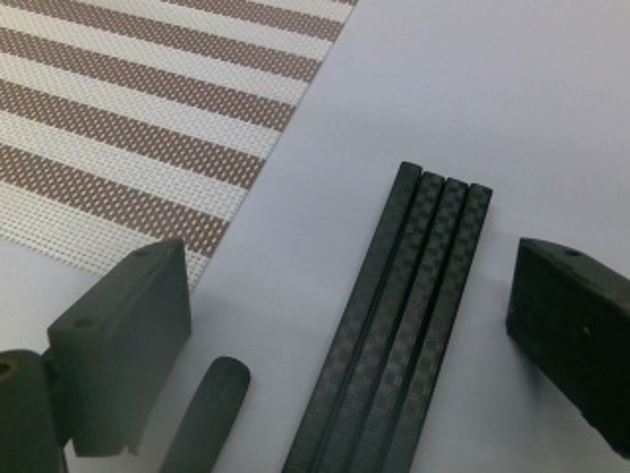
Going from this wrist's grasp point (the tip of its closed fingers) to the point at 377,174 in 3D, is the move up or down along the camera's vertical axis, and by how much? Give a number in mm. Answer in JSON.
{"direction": "up", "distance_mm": 24}

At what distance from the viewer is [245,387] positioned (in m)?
0.092

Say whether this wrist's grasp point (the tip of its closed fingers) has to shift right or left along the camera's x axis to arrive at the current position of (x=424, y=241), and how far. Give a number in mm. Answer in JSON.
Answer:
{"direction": "right", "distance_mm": 20}

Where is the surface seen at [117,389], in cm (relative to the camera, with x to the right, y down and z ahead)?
(-2.8, 2.2, 6.0)

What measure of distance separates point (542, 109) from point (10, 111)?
17.0 cm

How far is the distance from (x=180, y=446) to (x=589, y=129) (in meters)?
0.142

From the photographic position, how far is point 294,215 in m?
0.116

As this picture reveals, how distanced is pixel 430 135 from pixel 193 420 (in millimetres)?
100

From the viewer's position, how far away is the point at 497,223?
115 millimetres

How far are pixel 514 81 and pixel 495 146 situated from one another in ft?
0.100

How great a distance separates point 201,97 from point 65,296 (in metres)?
0.073

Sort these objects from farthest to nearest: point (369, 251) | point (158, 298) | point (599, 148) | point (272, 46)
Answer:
point (272, 46) > point (599, 148) > point (369, 251) > point (158, 298)

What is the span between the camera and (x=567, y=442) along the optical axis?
0.090 m

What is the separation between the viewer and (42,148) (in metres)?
0.128

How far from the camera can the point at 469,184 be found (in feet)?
0.398

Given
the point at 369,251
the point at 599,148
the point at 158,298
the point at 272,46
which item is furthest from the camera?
the point at 272,46

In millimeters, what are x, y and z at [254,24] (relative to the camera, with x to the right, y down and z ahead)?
(-22, -78, 156)

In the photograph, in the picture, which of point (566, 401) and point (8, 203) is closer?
point (566, 401)

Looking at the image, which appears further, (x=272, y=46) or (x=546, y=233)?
(x=272, y=46)

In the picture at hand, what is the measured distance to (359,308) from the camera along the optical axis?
98 mm

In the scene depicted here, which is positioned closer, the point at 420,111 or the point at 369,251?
the point at 369,251

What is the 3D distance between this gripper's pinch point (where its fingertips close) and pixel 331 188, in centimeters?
2.2

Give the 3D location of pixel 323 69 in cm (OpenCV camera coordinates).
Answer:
(0.3, -5.6, 14.4)

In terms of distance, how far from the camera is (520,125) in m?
0.132

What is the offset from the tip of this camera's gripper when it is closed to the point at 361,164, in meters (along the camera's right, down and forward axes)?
(0.006, -0.027, 0.012)

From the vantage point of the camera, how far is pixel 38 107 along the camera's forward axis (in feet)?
0.448
